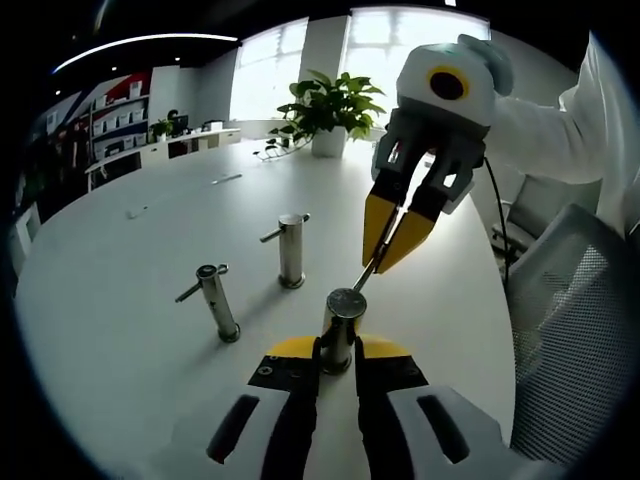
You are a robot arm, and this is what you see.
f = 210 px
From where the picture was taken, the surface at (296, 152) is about 0.801 m away.
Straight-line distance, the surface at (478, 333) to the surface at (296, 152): 0.845 m.
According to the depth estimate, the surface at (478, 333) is 0.157 m from the camera.
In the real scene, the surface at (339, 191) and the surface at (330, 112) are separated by 0.417 m, point to point.
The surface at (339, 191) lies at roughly 0.431 m from the camera.
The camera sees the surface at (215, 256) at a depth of 0.210 m.
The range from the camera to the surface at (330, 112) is 0.646 m.
